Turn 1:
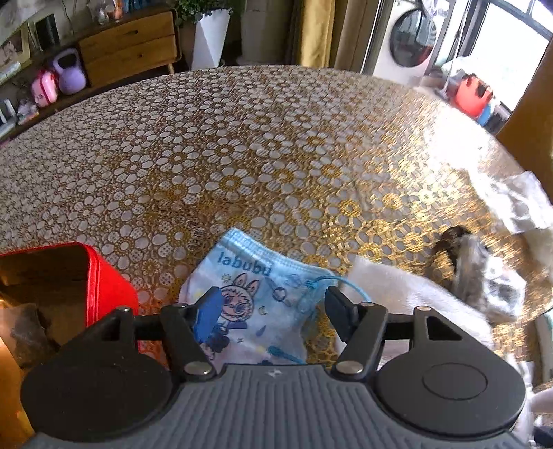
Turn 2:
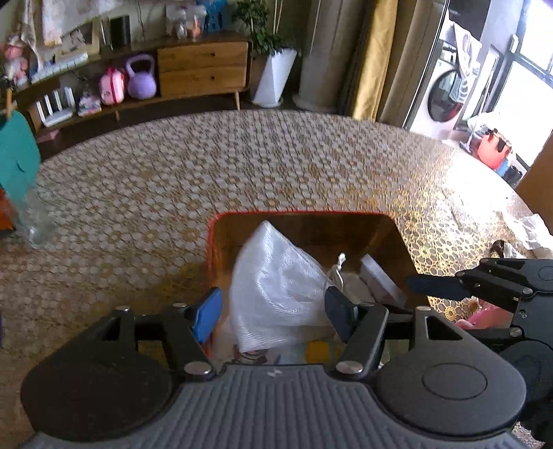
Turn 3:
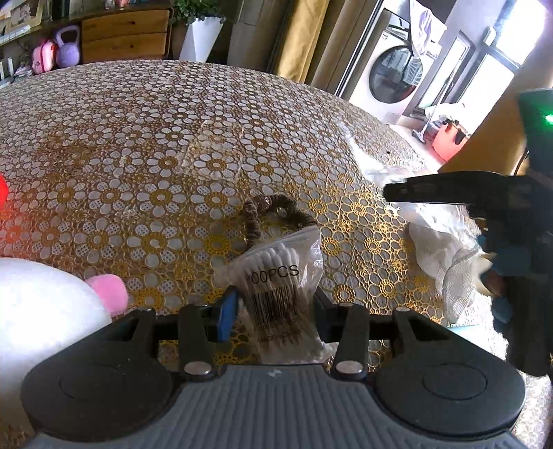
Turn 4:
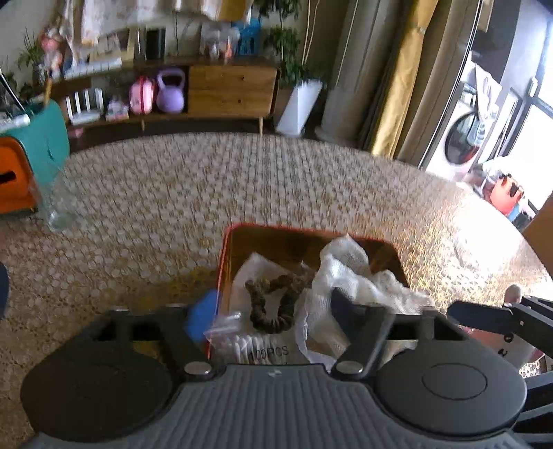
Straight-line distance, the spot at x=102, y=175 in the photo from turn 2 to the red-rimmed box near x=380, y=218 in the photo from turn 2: 388 mm.
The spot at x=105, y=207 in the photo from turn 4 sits 316 mm from the camera.
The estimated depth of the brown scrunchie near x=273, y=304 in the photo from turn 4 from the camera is 196 mm.
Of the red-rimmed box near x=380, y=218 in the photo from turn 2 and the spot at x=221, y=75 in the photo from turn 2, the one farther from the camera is the spot at x=221, y=75 in the photo from turn 2.
